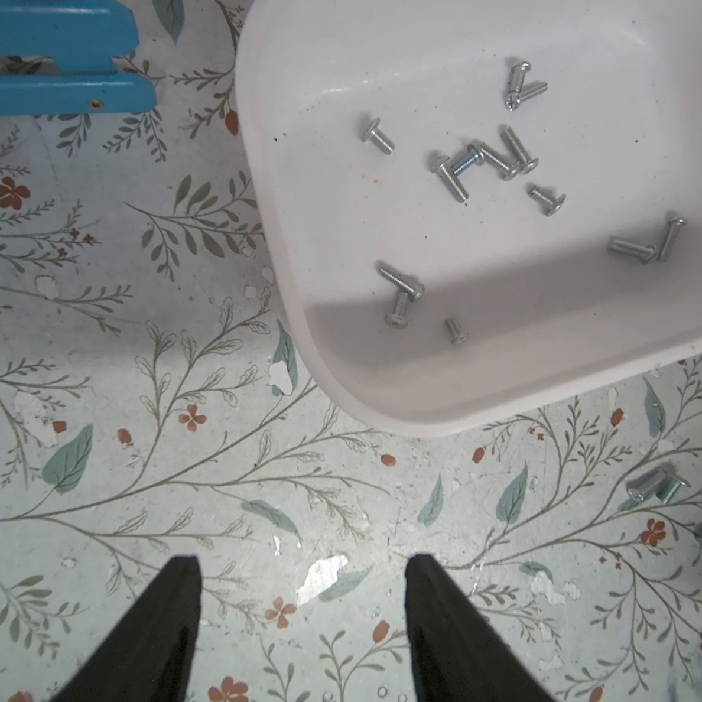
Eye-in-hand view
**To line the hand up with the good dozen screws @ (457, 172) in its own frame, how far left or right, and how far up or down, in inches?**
right: 2.9 in, up: 2.9 in

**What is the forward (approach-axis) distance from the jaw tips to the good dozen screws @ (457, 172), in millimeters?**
approximately 154 mm

